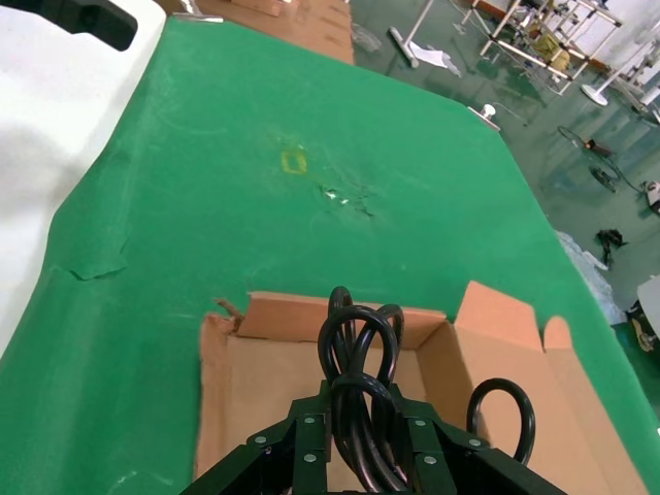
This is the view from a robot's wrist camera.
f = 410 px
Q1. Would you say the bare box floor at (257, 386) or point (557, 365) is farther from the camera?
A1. Point (557, 365)

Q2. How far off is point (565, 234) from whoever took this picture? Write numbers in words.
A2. Two thousand three hundred fifty-seven millimetres

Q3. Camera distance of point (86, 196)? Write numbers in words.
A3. Three hundred fourteen millimetres

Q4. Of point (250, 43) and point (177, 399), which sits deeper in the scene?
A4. Point (250, 43)

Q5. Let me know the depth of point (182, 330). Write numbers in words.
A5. Three hundred eight millimetres

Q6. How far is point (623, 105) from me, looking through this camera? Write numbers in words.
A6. Four thousand eight hundred ninety-eight millimetres

